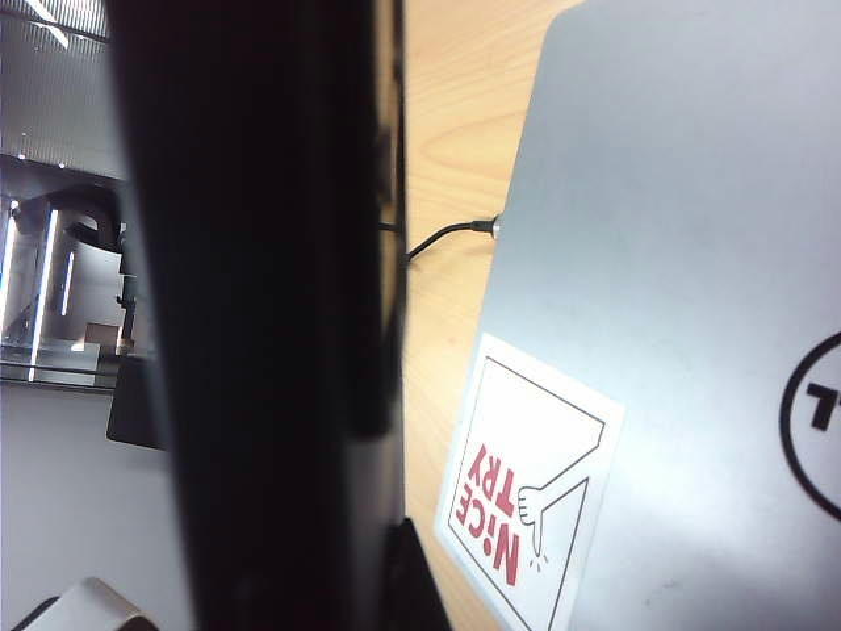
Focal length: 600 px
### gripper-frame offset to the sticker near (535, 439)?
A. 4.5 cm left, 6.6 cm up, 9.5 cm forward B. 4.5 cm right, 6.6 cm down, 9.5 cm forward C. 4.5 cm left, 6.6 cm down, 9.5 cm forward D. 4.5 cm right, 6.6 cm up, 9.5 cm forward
B. 4.5 cm right, 6.6 cm down, 9.5 cm forward

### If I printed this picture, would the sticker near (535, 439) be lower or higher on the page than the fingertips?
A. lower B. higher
B. higher

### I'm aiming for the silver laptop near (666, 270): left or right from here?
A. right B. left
A. right

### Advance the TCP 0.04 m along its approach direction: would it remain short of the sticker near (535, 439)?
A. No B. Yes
B. Yes

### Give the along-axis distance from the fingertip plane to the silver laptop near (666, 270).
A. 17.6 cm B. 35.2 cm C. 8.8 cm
C. 8.8 cm

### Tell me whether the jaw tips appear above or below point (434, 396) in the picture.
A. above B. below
B. below

